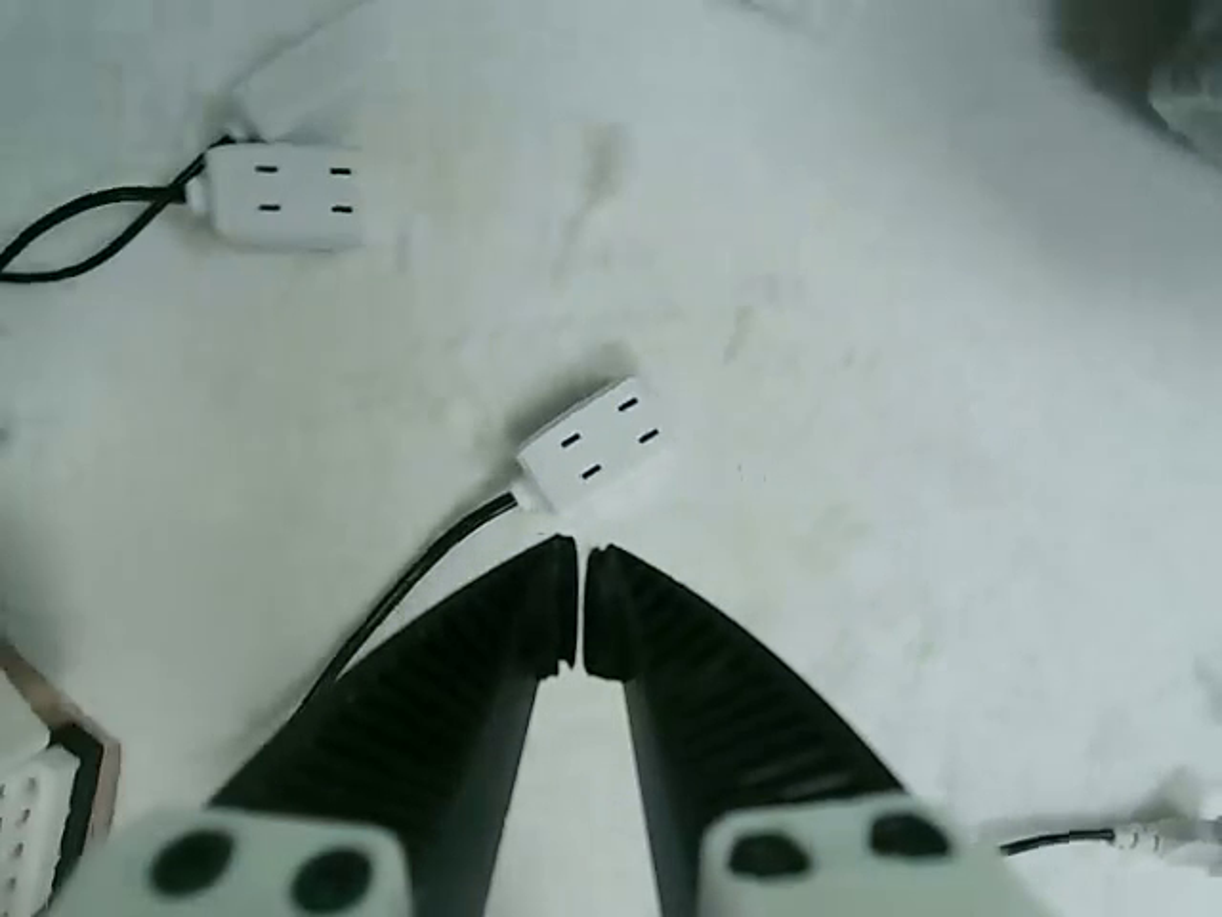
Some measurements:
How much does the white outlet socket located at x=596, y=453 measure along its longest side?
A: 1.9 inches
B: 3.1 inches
A

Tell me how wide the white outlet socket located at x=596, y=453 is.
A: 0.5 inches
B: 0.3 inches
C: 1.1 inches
C

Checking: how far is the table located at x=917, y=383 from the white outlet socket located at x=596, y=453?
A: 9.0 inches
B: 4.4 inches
B

